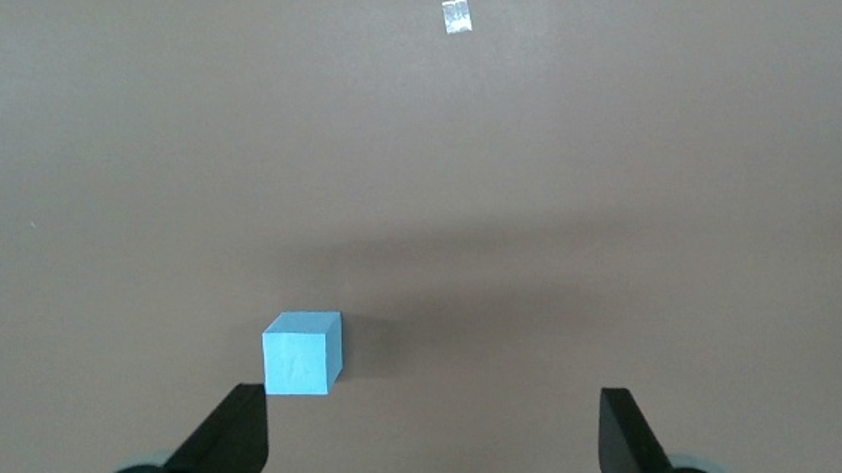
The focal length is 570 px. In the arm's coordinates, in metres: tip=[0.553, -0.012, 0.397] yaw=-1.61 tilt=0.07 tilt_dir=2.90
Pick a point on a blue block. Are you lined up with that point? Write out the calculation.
Blue block: at (302, 346)
Spot straight below the gripper: (466, 183)
Offset right in the picture ≈ -0.154 m
Offset up in the picture ≈ -0.139 m
Picture right, in the arm's axes = (cos(yaw), sin(yaw)) = (cos(-1.61), sin(-1.61)) = (-0.039, -0.999)
Picture up, in the arm's axes = (-sin(yaw), cos(yaw)) = (0.999, -0.039)
Move = offset right × picture right + offset up × picture up = -0.154 × (-0.039, -0.999) + (-0.139) × (0.999, -0.039) = (-0.133, 0.159) m
Target = tip + move = (0.553, -0.012) + (-0.133, 0.159) = (0.420, 0.147) m
Distance to move = √((-0.133)² + 0.159²) = 0.207 m
Lined up (within 0.02 m)? 0.207 ≥ 0.02, so no
